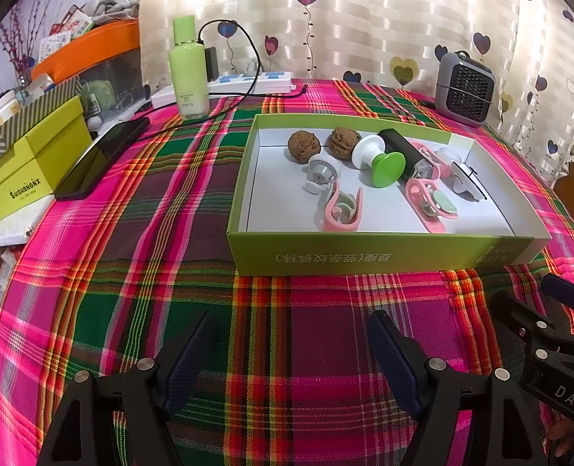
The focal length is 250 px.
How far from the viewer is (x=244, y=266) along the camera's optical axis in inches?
4.98

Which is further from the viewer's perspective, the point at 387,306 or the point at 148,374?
the point at 387,306

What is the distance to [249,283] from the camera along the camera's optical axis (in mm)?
131

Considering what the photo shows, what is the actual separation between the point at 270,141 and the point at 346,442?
0.23m

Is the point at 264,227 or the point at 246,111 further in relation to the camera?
the point at 246,111

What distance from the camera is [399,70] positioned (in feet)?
1.47

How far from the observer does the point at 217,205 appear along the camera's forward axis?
0.17 m

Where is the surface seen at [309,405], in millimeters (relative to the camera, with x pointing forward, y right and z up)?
(89, 10, -76)

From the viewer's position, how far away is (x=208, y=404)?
0.290 feet

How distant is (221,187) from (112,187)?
125mm

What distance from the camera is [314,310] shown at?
121 mm

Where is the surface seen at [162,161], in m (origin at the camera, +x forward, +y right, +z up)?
(0.224, -0.128, 0.076)

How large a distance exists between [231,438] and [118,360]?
0.07 m

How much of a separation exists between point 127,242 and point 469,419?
0.24m

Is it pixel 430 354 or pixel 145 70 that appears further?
pixel 145 70

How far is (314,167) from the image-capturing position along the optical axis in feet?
0.58

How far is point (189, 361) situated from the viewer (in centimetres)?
7.6
